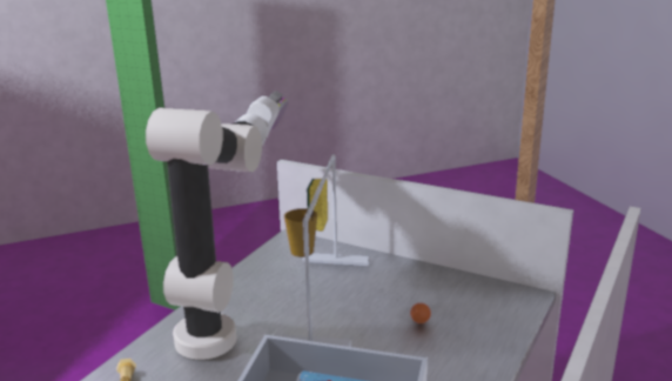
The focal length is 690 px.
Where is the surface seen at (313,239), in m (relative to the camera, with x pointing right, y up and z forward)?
(-0.046, -0.097, 1.359)

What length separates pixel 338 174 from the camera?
1.70 meters

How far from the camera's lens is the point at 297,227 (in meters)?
1.33

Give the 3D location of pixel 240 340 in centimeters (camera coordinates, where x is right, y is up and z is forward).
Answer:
(-19.5, -30.5, 138.4)

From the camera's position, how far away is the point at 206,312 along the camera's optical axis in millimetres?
1314

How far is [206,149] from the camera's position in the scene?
1.19 meters

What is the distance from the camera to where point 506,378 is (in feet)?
4.17

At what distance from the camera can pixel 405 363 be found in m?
1.21

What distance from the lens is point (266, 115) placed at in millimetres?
1502

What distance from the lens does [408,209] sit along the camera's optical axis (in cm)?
164.4

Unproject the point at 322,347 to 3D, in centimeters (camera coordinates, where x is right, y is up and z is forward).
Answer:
(-2.5, -28.4, 124.2)

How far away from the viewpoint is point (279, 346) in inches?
49.83
